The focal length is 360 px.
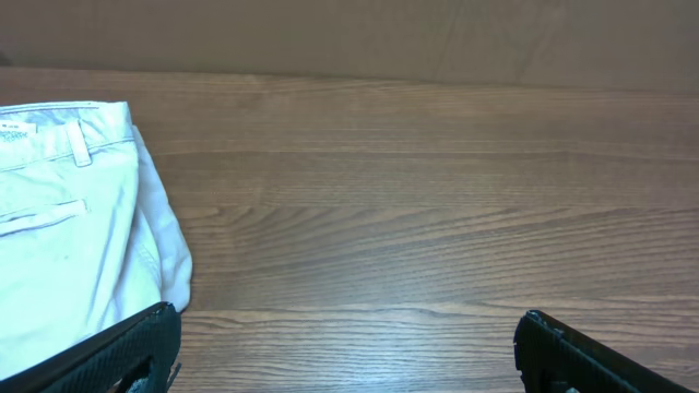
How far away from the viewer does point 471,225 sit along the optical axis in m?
0.434

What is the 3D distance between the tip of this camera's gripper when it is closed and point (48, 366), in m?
0.062

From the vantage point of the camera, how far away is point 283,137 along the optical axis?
49.0cm

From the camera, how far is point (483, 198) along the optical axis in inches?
18.11

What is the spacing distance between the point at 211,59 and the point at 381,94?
0.271 m

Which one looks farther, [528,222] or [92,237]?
[528,222]

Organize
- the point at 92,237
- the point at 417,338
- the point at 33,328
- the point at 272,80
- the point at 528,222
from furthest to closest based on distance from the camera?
the point at 272,80, the point at 528,222, the point at 417,338, the point at 92,237, the point at 33,328

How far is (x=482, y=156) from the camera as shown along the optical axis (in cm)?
50.4

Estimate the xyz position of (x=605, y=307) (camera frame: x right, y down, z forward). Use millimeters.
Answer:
(281, 121, 387)

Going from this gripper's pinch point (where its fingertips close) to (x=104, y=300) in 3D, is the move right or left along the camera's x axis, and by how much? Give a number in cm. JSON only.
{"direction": "left", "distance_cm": 19.3}

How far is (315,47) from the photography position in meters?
0.536

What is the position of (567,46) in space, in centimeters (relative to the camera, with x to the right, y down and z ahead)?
(33.9, -23.7, 55.0)

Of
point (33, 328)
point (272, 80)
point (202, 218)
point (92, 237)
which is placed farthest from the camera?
point (272, 80)

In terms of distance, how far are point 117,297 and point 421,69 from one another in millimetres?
509

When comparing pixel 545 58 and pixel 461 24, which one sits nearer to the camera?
pixel 461 24

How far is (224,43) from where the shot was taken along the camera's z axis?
0.526m

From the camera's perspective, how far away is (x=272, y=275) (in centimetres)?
37.3

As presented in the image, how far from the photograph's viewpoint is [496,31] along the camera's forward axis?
20.67 inches

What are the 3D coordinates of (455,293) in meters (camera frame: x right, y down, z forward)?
(0.113, 0.103, 0.381)

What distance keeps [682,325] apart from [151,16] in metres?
0.757

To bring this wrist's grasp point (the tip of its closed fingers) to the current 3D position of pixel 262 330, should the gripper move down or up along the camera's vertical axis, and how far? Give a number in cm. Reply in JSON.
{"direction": "down", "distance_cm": 9.4}

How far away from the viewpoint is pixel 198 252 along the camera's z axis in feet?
1.248

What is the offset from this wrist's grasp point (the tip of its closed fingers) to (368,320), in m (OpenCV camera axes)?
(0.018, 0.089, 0.261)

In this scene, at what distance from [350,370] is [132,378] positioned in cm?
27.8

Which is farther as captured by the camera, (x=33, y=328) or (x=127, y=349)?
(x=33, y=328)

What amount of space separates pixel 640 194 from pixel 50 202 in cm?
69.3

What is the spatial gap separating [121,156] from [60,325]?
0.161 meters
